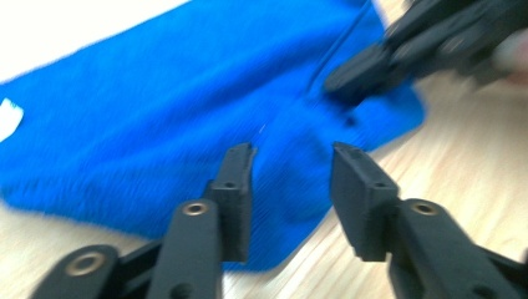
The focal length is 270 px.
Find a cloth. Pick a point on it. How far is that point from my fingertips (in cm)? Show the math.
Where the fingertips would meet: at (287, 167), depth ≈ 11.4 cm
Cloth: at (155, 112), depth ≈ 16.4 cm
Forward = object depth − fingertip depth = 16.4 − 11.4 = 5.0 cm
Right of the fingertips ≈ -7.6 cm
Down from the fingertips ≈ -3.0 cm
Distance = √(forward² + right² + down²) = √(5.0² + (-7.6)² + (-3.0)²) = 9.6 cm
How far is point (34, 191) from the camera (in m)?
0.135
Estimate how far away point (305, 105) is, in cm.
17.2
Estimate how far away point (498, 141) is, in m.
0.167
